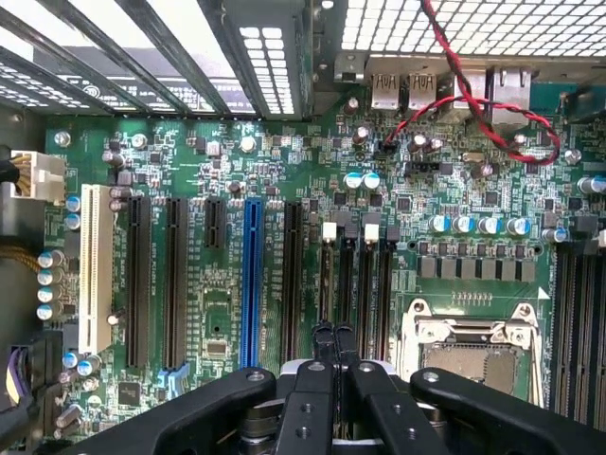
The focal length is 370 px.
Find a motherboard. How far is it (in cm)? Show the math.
Location: (204, 239)
Edges: (47, 277), (566, 240)
Apparent span = √((566 - 47)² + (277 - 240)²) = 520 px
Real span ≈ 27.0 cm
Distance = focal length · real span / apparent span = 370 · 27.0 / 520 = 19.2 cm
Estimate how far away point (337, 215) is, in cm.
19.1
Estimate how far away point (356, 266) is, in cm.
19.7
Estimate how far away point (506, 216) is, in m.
0.196
